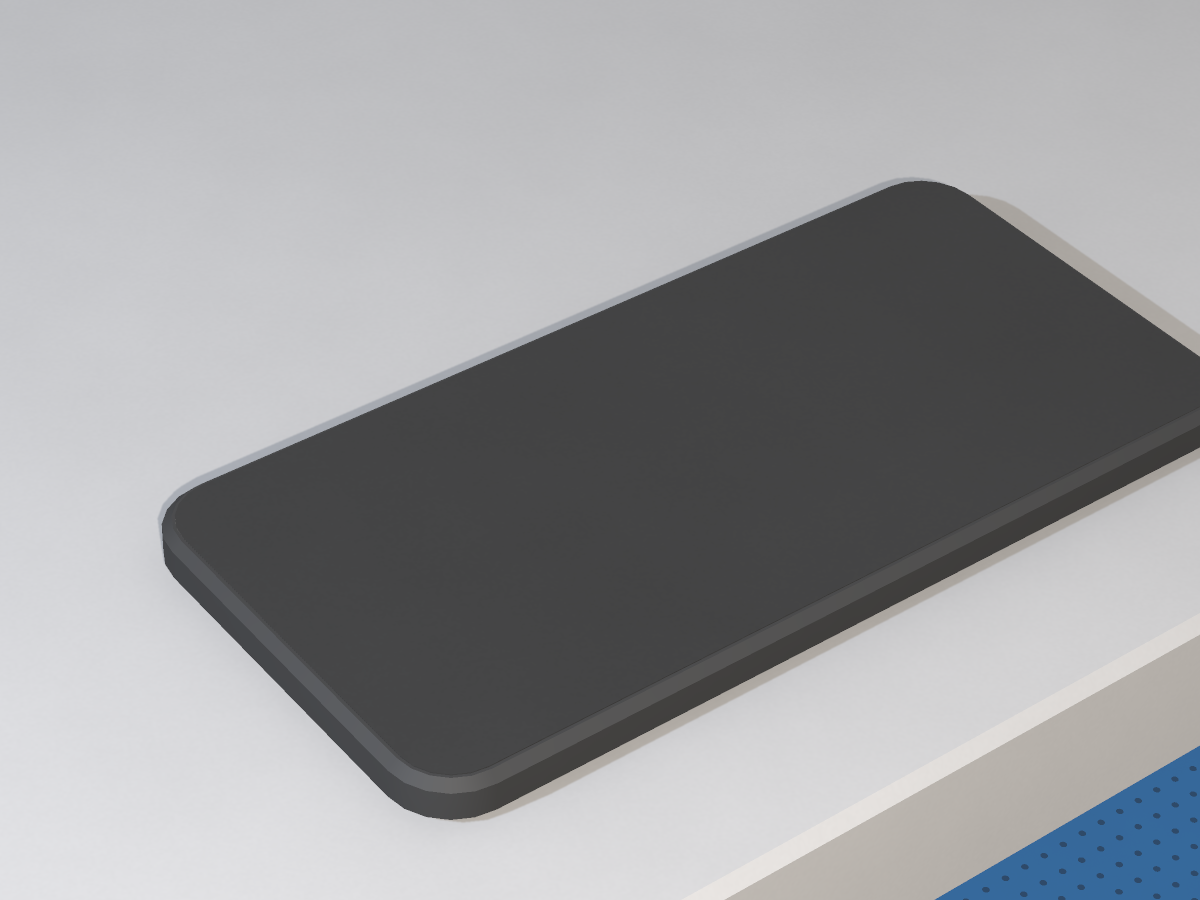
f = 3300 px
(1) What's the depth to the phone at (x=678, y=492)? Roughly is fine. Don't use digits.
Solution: Four hundred ninety-two millimetres.
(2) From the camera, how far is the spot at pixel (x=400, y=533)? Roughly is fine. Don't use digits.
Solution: Four hundred eighty-three millimetres.
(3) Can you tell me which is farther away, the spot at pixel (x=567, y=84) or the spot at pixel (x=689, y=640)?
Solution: The spot at pixel (x=567, y=84).
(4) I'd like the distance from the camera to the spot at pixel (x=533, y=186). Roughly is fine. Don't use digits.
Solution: Five hundred sixty-seven millimetres.
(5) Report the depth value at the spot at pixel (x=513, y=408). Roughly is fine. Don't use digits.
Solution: Five hundred six millimetres.
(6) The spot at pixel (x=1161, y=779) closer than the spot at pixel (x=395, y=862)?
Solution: No.
